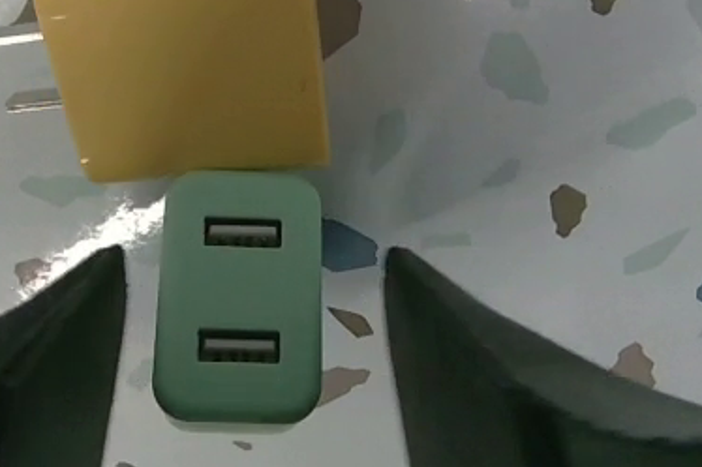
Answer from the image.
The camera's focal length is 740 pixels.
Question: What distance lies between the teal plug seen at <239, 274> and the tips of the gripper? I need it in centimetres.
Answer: 3.4 cm, roughly.

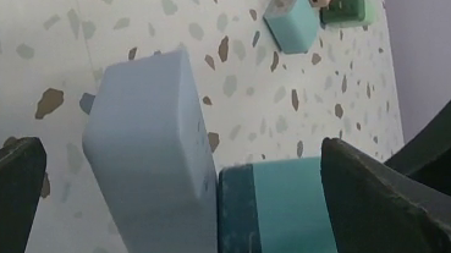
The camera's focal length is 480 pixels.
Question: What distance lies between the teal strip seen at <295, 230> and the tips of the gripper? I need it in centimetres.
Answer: 4.3 cm, roughly.

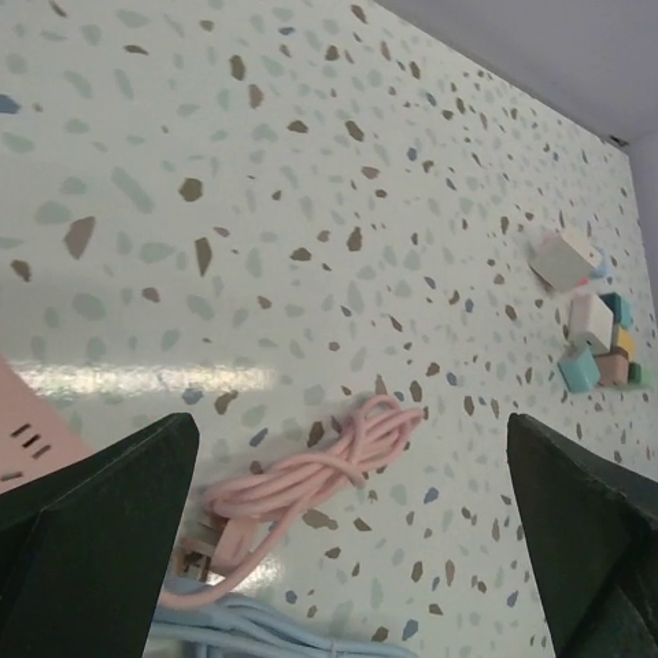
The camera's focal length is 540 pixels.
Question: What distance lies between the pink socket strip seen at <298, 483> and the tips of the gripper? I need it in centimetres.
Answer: 20.6 cm, roughly.

